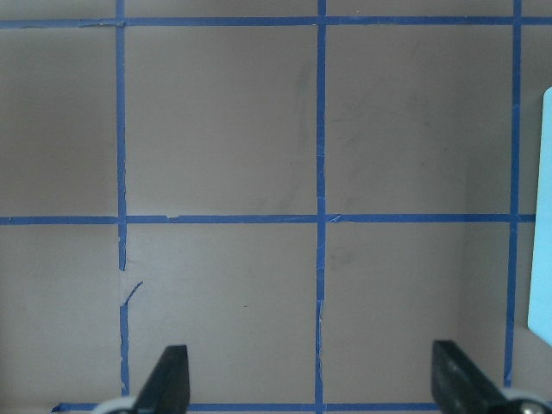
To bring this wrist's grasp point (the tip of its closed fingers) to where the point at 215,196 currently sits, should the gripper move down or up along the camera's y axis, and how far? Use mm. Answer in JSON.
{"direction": "up", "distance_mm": 70}

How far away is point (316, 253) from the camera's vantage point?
0.498m

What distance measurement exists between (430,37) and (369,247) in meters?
0.266

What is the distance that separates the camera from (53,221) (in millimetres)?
496

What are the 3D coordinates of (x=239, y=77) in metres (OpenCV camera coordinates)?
(-0.051, -0.155, 0.485)

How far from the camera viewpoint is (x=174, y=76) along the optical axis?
1.590 feet

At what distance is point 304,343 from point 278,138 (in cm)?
26.0

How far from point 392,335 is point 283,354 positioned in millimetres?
141

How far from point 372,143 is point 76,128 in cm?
36.4

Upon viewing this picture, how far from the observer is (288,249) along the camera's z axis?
0.498 metres

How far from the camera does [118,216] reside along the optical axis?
49.5 cm

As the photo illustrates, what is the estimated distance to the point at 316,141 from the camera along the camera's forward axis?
49.0cm

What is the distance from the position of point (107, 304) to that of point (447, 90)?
0.498 metres

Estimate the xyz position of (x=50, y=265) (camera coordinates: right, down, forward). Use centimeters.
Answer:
(-29.0, 7.6, 49.9)

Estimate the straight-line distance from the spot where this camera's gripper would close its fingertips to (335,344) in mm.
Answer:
370

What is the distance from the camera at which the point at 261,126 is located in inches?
19.24

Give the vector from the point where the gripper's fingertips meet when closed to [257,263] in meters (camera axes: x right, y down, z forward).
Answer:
(-0.041, 0.014, 0.339)

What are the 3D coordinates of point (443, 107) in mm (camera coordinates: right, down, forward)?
(199, -119, 487)

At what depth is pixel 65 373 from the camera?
0.508 metres

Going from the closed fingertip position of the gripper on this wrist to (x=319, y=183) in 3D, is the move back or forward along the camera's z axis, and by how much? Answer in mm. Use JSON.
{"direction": "forward", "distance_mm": 334}

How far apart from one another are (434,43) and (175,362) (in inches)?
19.03

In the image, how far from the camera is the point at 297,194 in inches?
19.45
